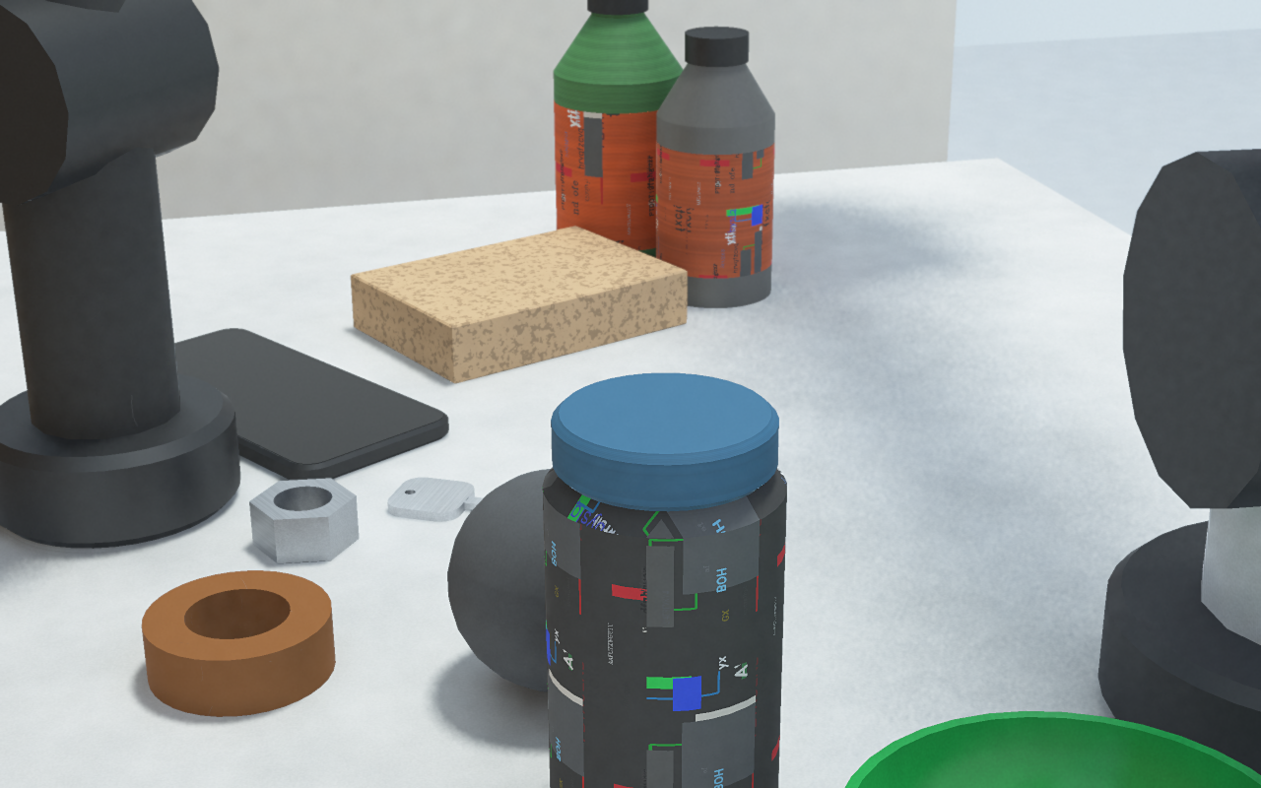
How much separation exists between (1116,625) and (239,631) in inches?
10.59

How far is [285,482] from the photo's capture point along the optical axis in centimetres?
66.5

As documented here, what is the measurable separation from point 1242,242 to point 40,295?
0.39 meters

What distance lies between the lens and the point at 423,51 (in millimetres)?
1132

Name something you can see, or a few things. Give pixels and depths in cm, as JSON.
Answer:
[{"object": "jar", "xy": [664, 585], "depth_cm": 44.9}, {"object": "key", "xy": [432, 499], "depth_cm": 68.2}]

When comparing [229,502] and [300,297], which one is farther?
[300,297]

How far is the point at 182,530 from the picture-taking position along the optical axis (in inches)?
26.26

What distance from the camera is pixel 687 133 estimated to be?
860mm

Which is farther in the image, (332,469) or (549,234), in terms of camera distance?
(549,234)

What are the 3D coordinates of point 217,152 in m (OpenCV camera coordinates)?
(-0.248, -0.145, 1.123)

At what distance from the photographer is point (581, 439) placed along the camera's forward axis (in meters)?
0.45

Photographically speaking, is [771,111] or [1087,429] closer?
[1087,429]

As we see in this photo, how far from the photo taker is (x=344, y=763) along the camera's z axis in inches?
20.81

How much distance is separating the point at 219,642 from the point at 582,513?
0.16 meters

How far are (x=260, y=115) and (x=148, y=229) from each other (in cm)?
49.3

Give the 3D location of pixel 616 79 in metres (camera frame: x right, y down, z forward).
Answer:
(-0.007, -0.150, 0.891)

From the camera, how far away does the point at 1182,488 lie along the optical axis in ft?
1.68

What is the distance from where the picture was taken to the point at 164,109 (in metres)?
0.63
